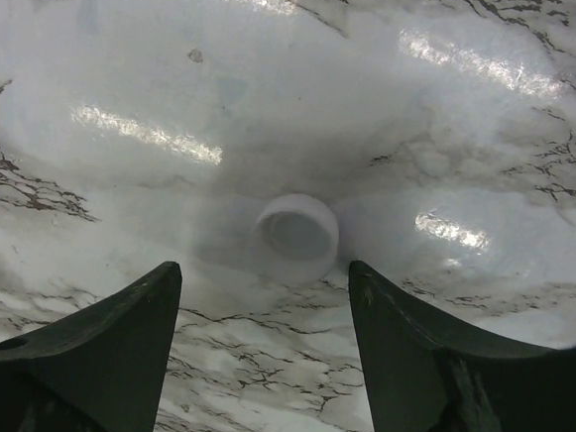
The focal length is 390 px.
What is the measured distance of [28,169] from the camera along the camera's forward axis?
15.2cm

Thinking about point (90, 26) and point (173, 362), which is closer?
point (90, 26)

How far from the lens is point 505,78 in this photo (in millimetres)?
114

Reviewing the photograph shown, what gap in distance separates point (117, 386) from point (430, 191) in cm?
11.0

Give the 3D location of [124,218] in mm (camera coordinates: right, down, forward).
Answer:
(-67, 1, 156)

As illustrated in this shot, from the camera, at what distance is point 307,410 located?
0.641 ft

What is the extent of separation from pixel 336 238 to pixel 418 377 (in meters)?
0.076

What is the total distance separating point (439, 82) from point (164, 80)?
87 millimetres

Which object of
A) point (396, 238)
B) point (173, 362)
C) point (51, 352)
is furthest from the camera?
point (173, 362)

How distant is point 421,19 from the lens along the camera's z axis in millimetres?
110

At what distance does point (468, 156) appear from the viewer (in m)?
0.126

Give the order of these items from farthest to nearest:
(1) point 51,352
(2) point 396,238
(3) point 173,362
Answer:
(3) point 173,362 → (2) point 396,238 → (1) point 51,352

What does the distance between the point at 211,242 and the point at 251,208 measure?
0.93 inches

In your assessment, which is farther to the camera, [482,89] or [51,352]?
[482,89]

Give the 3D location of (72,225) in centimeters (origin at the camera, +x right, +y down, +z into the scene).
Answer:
(-9.1, 0.4, 16.2)

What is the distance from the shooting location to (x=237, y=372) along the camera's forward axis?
0.621 ft

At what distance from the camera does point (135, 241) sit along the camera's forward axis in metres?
0.161

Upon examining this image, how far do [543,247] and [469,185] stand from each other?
0.120 ft

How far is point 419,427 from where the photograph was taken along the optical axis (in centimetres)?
7.5

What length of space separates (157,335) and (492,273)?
119 millimetres

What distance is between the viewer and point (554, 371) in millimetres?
43

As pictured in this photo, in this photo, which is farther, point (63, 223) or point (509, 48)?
point (63, 223)

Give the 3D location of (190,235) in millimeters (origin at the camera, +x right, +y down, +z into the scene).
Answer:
(-39, 8, 155)
